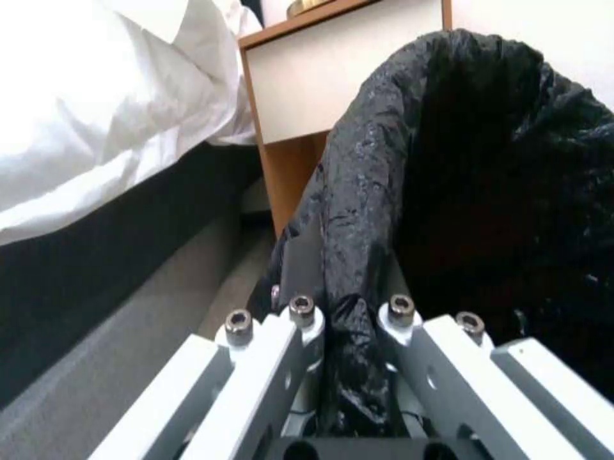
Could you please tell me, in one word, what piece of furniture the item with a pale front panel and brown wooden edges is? Nightstand
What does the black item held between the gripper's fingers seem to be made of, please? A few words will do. Thin, shiny plastic
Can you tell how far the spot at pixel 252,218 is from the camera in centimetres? 110.7 cm
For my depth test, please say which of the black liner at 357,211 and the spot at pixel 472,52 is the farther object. the spot at pixel 472,52
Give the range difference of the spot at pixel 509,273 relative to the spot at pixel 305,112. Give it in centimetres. -39.9 cm
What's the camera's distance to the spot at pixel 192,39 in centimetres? 46.5 cm
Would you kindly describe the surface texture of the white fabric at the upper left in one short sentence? The white fabric has soft folds and creases.
